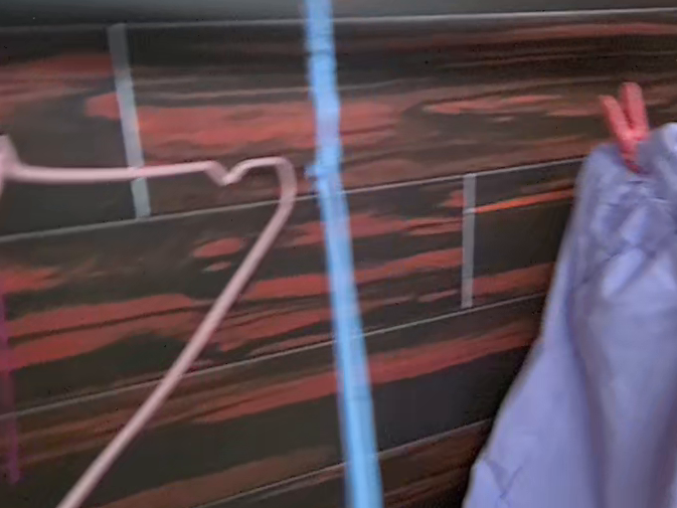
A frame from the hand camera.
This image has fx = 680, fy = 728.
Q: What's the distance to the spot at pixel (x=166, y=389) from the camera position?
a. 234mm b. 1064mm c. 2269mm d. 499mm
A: d
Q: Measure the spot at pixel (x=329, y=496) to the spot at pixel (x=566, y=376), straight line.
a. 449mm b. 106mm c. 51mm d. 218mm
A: d
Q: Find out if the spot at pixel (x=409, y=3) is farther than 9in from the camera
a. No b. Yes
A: b
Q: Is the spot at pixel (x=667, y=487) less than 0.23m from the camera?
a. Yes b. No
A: b
